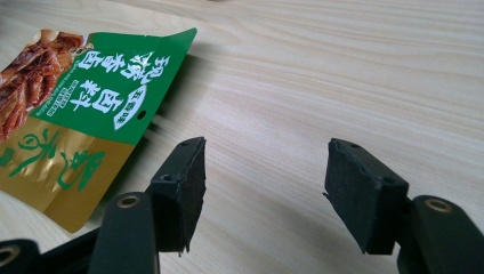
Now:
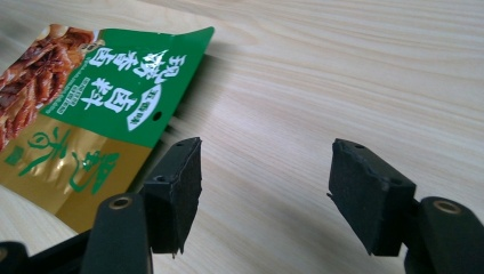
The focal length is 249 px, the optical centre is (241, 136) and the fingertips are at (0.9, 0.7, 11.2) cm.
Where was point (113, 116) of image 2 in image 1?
[101, 116]
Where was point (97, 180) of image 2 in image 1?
[83, 178]
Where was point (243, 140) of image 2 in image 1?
[225, 137]
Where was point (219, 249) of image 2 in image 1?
[212, 248]
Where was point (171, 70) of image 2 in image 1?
[156, 70]
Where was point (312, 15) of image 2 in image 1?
[293, 15]
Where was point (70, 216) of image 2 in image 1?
[57, 213]
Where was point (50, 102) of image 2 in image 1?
[40, 104]
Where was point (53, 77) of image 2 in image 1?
[43, 80]
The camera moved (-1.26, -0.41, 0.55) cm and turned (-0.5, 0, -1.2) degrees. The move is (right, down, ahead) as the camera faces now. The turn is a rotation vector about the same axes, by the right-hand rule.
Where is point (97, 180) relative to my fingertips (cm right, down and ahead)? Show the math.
Match in image 1: (83, 178)
Lens distortion: small
Without the rotation = (83, 178) rotated by (0.5, 0, 1.2) degrees = (82, 172)
Parallax in x = 82 - 97 = -15 px
Pixels from centre = 82 - 241 = -159 px
Depth = (focal length × move right - pixels from centre × move ahead) / parallax = (249 × (-1.26) - (-159) × 0.55) / (-15) = (-313.74 - (-87.45)) / (-15) = -226.29 / (-15) = 15.1 cm
Right of the camera = (x - centre x) × depth / focal length = (97 - 241) × 15.1 / 249 = -8.7 cm
Down from the camera = (y - centre y) × depth / focal length = (180 - 136) × 15.1 / 249 = 2.7 cm
From the fingertips = (right, down, depth) - fingertips = (-8.7, 2.7, 15.1) - (0.9, 0.7, 11.2) = (-9.6, 2.0, 3.9) cm
Would closing now pinch that exact spot? no
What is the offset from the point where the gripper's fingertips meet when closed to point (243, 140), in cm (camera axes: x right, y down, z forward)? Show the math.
Match in image 1: (225, 137)
Lens distortion: small
Without the rotation = (225, 137) rotated by (0.5, 0, 1.2) degrees = (225, 134)
Parallax in x = 225 - 243 = -18 px
Pixels from centre = 225 - 241 = -16 px
Depth = (focal length × move right - pixels from centre × move ahead) / parallax = (249 × (-1.26) - (-16) × 0.55) / (-18) = (-313.74 - (-8.8)) / (-18) = -304.94 / (-18) = 16.9 cm
Right of the camera = (x - centre x) × depth / focal length = (243 - 241) × 16.9 / 249 = 0.1 cm
Down from the camera = (y - centre y) × depth / focal length = (140 - 136) × 16.9 / 249 = 0.3 cm
From the fingertips = (right, down, depth) - fingertips = (0.1, 0.3, 16.9) - (0.9, 0.7, 11.2) = (-0.8, -0.4, 5.7) cm
Would closing now pinch that exact spot? no
